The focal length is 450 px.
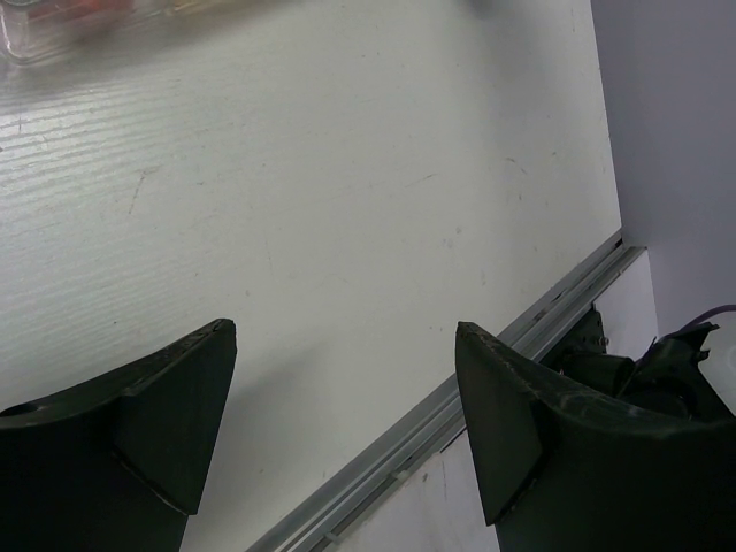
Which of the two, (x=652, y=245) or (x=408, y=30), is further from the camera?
(x=652, y=245)

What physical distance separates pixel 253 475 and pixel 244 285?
10.7 cm

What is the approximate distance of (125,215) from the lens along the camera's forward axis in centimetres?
20.7

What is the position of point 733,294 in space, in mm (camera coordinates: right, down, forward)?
(496, 19, 592)

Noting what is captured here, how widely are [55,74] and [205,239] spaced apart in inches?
3.66

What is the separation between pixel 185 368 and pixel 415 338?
24.4 cm

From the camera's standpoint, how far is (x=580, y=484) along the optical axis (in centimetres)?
6.4

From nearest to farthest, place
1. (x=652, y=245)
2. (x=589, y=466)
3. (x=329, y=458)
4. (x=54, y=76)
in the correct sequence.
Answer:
(x=589, y=466)
(x=54, y=76)
(x=329, y=458)
(x=652, y=245)

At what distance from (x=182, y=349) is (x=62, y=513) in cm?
5.0

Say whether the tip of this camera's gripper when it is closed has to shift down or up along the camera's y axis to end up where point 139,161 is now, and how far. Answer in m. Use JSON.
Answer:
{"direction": "up", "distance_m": 0.073}

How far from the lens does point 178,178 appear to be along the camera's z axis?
22.2 cm

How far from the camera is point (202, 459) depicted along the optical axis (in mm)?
121

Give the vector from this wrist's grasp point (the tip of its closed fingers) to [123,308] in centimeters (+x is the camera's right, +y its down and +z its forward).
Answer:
(-10.4, -0.4, 5.8)

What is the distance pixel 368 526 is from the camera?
300 millimetres

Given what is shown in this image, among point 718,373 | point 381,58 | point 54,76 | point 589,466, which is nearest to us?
point 589,466

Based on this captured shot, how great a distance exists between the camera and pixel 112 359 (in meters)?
0.205

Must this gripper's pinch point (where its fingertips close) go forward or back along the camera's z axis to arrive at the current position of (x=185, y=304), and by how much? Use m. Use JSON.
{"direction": "forward", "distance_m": 0.076}

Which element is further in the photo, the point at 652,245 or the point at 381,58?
the point at 652,245

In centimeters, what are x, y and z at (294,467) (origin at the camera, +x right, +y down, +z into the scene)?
(-3.9, 11.2, 27.0)

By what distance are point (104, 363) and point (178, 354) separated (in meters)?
0.119

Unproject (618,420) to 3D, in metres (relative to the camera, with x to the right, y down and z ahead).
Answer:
(0.039, 0.021, 0.068)

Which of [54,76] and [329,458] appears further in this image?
[329,458]

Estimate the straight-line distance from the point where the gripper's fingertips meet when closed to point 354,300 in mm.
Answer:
148

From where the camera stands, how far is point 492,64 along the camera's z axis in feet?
1.282

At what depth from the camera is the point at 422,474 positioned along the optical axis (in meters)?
0.337

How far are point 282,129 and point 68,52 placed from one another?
0.106 metres

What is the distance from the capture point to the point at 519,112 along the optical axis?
420 mm
